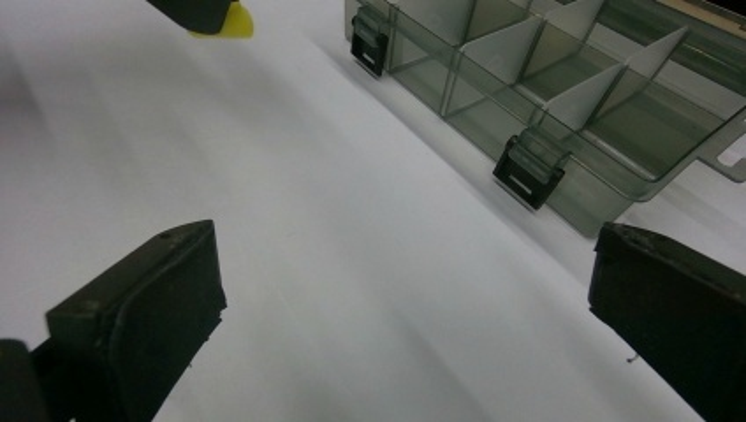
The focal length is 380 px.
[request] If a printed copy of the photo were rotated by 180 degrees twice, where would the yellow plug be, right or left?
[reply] left
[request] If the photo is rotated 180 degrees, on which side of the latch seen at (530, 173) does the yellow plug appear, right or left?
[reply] right
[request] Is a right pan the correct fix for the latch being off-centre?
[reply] yes
